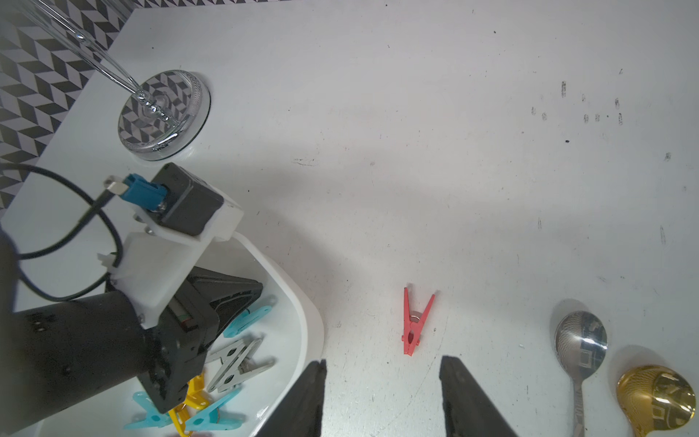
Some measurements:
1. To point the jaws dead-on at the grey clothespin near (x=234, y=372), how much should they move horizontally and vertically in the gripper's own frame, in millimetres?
left: 132 mm and down: 143 mm
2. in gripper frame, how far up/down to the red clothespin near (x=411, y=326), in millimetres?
down: 90 mm
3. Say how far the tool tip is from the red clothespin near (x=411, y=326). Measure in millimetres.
142 mm
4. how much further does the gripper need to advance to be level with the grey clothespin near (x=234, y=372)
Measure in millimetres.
94 mm
